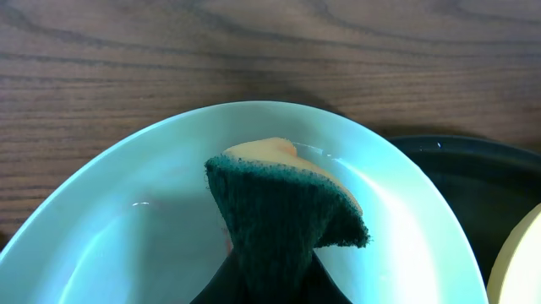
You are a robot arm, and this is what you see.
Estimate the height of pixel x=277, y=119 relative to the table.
About 32 millimetres

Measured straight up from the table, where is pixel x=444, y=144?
About 19 millimetres

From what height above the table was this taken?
About 149 millimetres

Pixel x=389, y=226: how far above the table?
About 25 millimetres

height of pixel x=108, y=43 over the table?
About 0 millimetres

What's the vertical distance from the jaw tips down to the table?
About 48 millimetres

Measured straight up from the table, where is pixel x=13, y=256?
About 22 millimetres

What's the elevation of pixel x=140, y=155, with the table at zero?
About 26 millimetres

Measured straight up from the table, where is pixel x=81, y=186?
About 25 millimetres

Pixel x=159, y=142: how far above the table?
About 28 millimetres

